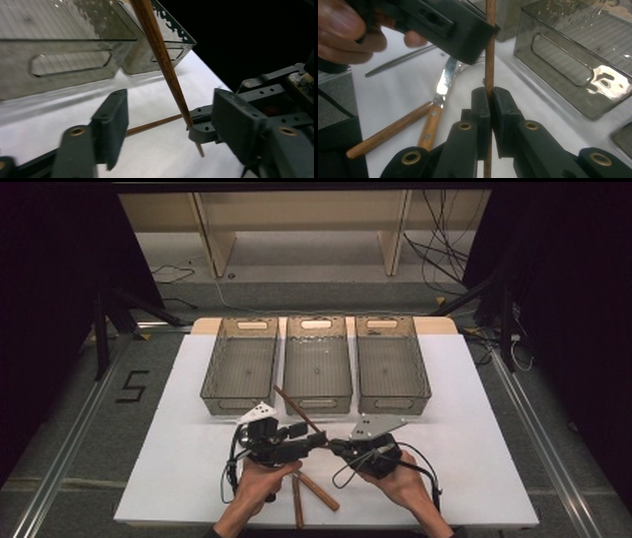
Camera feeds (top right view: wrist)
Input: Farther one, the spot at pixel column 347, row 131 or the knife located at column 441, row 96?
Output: The spot at pixel column 347, row 131
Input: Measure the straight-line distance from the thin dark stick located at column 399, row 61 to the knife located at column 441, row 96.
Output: Approx. 113 mm
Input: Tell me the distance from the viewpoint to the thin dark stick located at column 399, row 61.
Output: Approx. 259 mm
